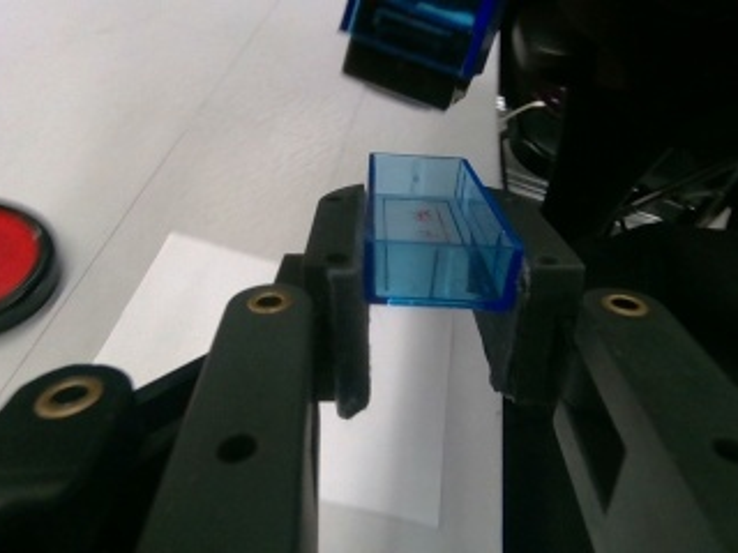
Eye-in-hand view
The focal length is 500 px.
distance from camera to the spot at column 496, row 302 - 3.5 inches
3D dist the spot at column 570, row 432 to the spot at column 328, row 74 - 13.6 inches
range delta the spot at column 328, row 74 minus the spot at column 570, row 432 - 11.4 inches
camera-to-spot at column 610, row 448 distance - 3.0 inches
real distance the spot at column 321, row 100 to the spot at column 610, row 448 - 12.6 inches
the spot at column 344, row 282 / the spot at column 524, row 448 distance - 7.1 inches
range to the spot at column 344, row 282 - 3.3 inches
